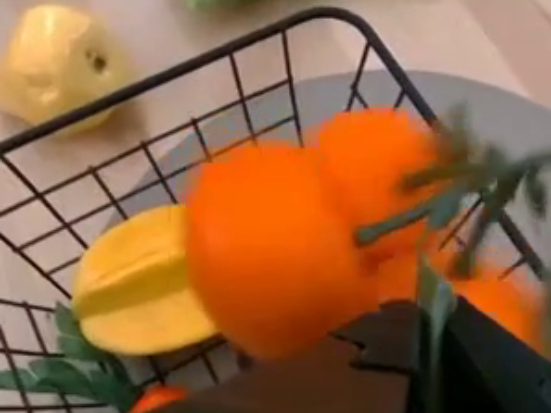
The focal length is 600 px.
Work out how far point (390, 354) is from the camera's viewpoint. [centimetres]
7.3 centimetres.

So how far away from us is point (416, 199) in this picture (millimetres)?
Around 141 millimetres.

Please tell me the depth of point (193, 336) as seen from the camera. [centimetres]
The camera is 25.4 centimetres from point (193, 336).

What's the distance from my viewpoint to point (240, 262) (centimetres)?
Roughly 14.2 centimetres.

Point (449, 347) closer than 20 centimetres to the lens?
Yep.

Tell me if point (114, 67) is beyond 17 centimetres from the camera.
Yep.

